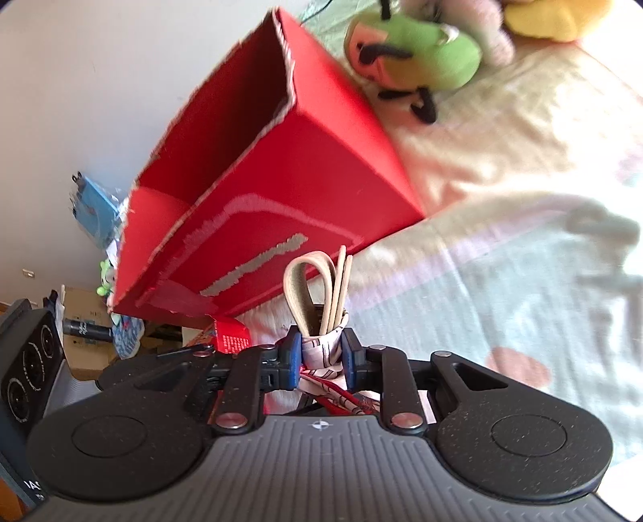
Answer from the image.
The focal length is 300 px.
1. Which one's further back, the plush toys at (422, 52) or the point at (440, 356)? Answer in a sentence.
Between the plush toys at (422, 52) and the point at (440, 356), the greater distance from the camera belongs to the plush toys at (422, 52).
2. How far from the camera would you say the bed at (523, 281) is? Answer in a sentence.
The depth at the bed at (523, 281) is 147 millimetres.
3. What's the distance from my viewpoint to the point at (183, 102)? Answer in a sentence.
Along the camera's viewing axis, the point at (183, 102) is 632 millimetres out.
